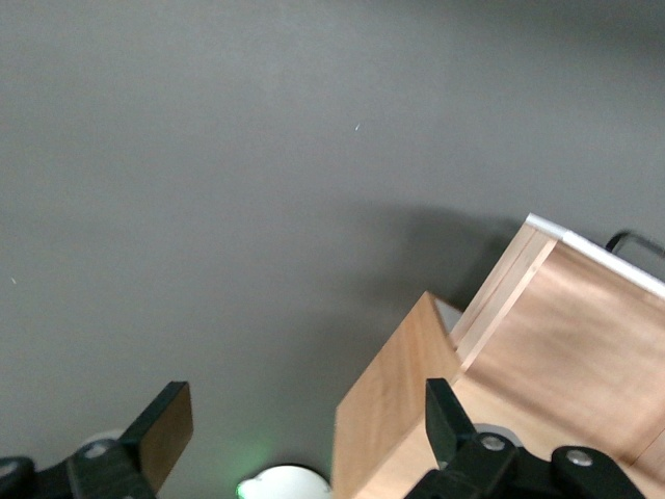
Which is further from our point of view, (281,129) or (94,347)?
(94,347)

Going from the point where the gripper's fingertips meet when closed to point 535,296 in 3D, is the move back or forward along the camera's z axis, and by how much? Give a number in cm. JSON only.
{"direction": "forward", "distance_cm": 29.9}

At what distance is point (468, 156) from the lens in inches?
20.86

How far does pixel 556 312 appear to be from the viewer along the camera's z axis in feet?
1.532

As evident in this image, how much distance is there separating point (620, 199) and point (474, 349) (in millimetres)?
318

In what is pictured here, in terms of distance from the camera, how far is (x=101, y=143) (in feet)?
1.808

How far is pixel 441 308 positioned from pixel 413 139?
0.235m

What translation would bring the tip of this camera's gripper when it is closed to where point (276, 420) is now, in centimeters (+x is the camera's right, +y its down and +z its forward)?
(-9.2, 22.8, 53.5)

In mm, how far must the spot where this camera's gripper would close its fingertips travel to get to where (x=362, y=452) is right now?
393

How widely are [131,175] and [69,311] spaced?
0.264 meters

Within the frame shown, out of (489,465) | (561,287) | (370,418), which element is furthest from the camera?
(370,418)

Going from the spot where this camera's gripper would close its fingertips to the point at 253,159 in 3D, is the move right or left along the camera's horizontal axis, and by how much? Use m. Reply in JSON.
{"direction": "left", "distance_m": 0.102}

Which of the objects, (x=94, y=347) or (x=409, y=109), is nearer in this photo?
(x=409, y=109)

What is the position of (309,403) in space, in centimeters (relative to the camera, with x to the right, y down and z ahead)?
(-4.5, 25.5, 68.3)

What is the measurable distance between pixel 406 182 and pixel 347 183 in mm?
80

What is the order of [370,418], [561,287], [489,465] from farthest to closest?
[370,418] > [561,287] > [489,465]

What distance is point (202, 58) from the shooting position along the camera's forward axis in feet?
1.663

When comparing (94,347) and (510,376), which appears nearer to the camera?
(510,376)

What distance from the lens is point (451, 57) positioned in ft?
1.610

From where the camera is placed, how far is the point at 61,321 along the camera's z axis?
0.655 metres

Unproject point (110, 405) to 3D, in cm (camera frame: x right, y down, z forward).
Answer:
(-40.1, 27.1, 71.1)

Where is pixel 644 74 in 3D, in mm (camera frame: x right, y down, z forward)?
(374, -217, 484)

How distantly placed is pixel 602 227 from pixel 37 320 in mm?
877

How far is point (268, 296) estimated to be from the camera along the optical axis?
2.026ft

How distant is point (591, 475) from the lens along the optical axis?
91 millimetres

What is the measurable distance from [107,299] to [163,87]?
341 millimetres

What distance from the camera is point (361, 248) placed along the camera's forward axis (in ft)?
1.910
